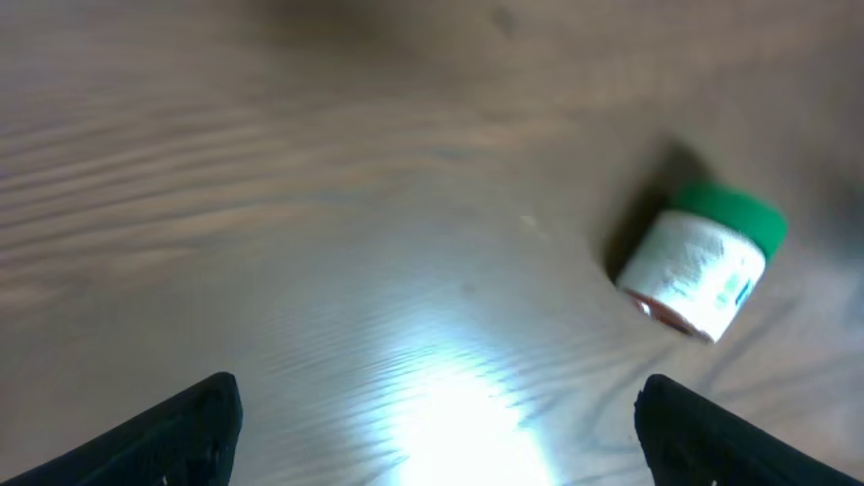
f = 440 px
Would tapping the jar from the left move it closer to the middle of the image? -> no
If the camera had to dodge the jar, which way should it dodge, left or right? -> left
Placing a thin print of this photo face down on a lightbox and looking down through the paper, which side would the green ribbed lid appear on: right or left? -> left
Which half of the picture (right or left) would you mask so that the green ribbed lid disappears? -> right
